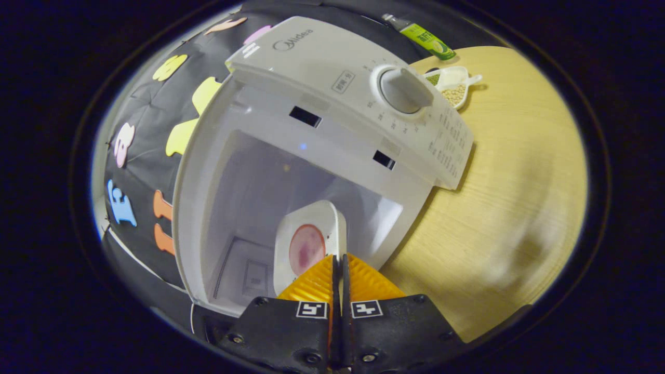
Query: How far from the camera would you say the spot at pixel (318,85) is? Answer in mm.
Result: 77 mm.
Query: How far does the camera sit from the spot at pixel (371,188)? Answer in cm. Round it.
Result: 15 cm.
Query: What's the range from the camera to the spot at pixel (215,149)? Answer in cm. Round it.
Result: 9 cm.
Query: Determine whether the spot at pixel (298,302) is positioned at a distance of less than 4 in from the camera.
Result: Yes.
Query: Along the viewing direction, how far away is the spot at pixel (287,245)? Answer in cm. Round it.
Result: 23 cm.
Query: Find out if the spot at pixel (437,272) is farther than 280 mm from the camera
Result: No.
